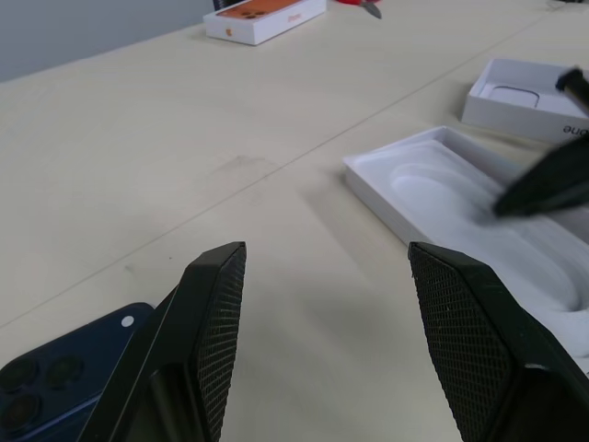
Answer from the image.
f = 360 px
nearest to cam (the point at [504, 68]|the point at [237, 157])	point at [237, 157]
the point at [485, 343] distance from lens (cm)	6
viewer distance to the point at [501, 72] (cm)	37
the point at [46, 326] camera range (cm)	20
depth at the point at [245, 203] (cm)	27
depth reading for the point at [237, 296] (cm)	9
